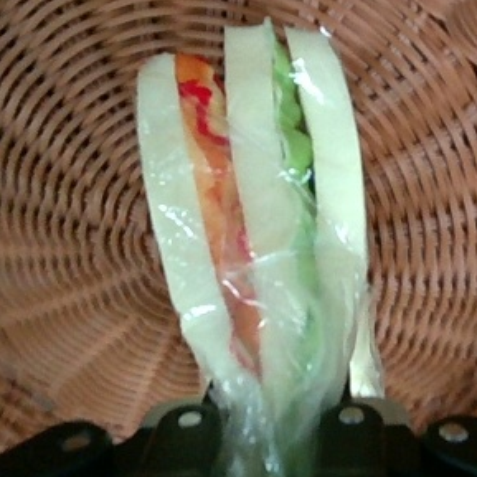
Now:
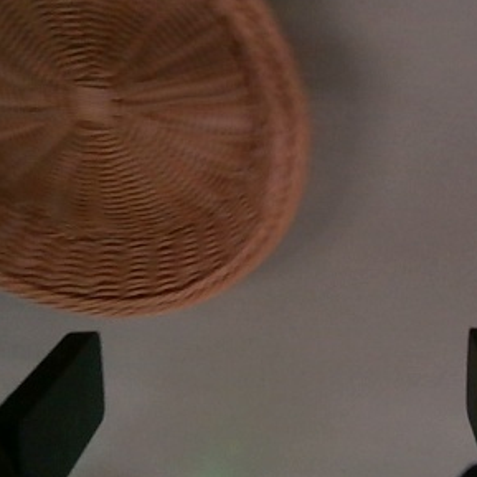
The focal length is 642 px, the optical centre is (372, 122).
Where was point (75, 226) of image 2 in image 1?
hidden
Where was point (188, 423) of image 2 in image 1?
out of view
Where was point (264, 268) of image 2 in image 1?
out of view
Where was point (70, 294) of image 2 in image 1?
out of view
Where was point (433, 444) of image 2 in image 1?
out of view
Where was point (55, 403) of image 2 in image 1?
on the gripper
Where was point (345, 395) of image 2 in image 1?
out of view
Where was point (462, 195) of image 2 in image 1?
out of view
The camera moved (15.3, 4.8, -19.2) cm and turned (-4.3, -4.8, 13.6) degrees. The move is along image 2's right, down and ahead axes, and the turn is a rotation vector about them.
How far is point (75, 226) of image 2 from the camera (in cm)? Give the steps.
Same point in image 1: hidden, so can't triangulate
Depth ~ 46.5 cm
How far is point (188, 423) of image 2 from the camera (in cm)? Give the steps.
Same point in image 1: out of view, so can't triangulate
Depth ~ 56.9 cm
